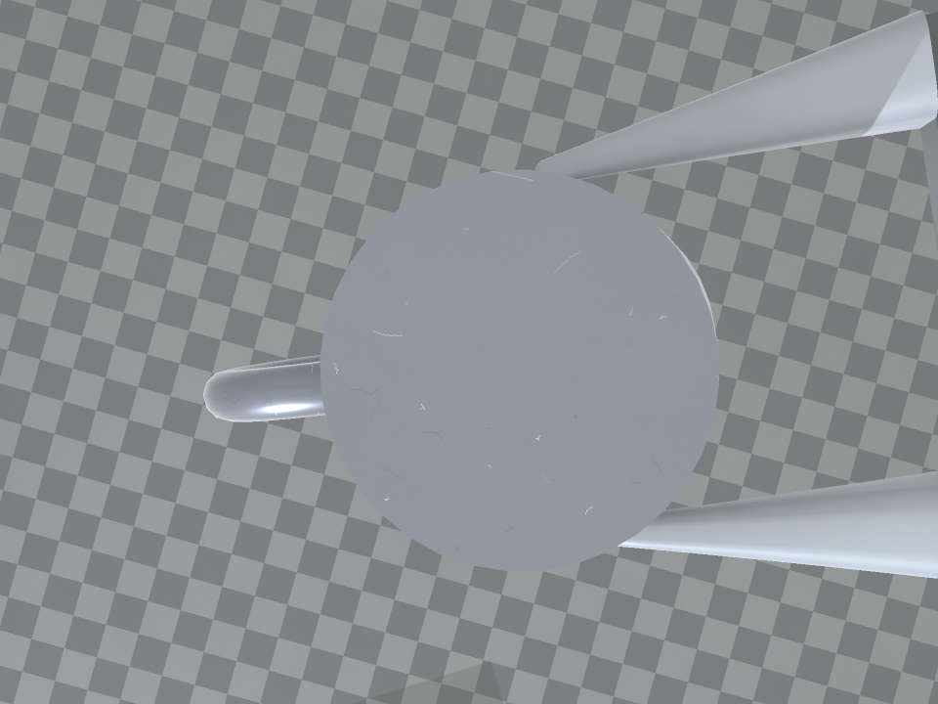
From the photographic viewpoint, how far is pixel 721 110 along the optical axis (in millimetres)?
286

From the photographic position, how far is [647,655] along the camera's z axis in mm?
507

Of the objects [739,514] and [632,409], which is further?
[739,514]

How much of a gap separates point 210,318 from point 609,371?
280 millimetres

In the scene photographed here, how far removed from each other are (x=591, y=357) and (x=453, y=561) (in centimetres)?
26.7

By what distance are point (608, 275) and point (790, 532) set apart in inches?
2.81

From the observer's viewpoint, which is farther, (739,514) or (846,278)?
(846,278)

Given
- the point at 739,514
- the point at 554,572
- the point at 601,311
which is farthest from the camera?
the point at 554,572

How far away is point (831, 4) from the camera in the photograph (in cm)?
51.0

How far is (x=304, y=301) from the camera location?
0.51 metres

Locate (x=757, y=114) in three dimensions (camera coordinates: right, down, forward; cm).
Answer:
(5.4, -4.4, 28.4)

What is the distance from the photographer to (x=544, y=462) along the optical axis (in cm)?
25.3

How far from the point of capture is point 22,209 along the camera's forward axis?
508 millimetres

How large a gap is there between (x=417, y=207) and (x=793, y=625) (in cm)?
30.2

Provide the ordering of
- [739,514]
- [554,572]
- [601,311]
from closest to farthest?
[601,311]
[739,514]
[554,572]

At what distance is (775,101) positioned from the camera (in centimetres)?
28.3

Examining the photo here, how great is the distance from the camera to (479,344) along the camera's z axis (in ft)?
0.83

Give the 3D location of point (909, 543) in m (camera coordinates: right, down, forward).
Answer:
(0.081, 0.035, 0.280)

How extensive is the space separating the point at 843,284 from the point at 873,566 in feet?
0.78

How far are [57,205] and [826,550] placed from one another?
314mm

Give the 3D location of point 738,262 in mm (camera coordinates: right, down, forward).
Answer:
(90, -30, 509)

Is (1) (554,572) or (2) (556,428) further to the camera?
(1) (554,572)

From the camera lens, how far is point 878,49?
27.5 cm
